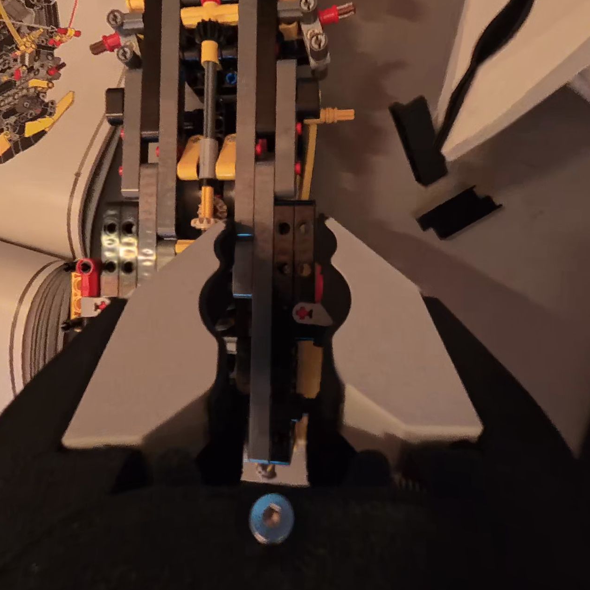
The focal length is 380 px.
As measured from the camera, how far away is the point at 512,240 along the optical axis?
0.640ft

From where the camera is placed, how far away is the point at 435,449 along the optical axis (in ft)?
0.217

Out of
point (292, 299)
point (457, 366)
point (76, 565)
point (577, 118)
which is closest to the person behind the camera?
point (76, 565)

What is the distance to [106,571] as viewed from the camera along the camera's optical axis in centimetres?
4.8

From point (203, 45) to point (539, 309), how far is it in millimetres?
202

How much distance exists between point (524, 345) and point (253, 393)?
14.2cm

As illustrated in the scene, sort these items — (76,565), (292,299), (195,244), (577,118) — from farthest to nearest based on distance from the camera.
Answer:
(577,118), (292,299), (195,244), (76,565)

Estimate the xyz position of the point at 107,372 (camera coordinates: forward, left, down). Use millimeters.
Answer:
(75, 37, 15)

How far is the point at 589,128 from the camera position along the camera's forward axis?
0.610 ft

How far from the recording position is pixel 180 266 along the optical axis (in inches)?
4.09

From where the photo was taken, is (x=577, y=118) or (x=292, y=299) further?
(x=577, y=118)

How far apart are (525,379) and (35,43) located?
0.336 m

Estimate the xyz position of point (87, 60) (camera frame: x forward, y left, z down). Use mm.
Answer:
(204, 123, -139)

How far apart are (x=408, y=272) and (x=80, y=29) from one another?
238mm

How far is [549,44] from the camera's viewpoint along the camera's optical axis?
0.104 metres

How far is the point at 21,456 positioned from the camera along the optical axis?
6.2cm

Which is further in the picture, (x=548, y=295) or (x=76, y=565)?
(x=548, y=295)

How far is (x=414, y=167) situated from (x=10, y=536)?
0.458 ft

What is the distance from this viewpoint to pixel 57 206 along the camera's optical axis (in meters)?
0.195

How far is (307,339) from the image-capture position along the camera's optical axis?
0.148 meters

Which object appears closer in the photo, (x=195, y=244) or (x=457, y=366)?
(x=457, y=366)

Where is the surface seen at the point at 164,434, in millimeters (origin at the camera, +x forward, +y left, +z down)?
(66, 22, 23)

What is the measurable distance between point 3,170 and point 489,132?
23.8 cm
